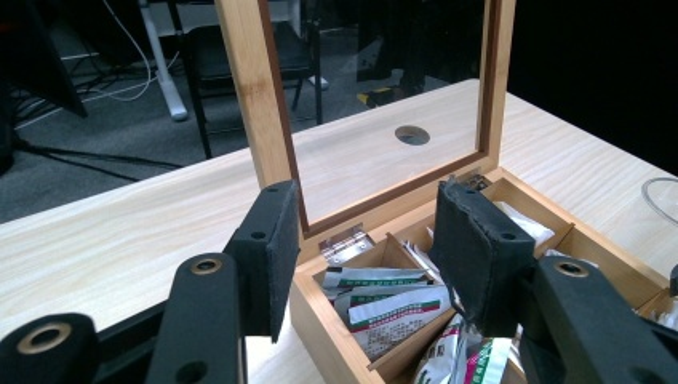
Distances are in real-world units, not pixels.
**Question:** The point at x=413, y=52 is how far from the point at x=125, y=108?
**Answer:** 1.799m

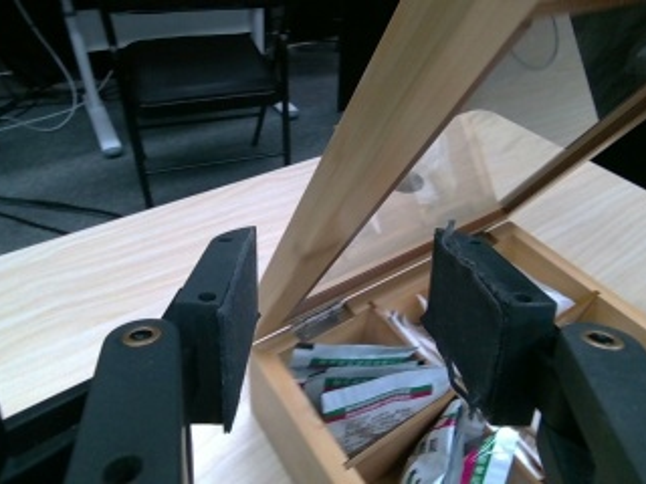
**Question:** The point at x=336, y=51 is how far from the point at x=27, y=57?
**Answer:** 1.572m

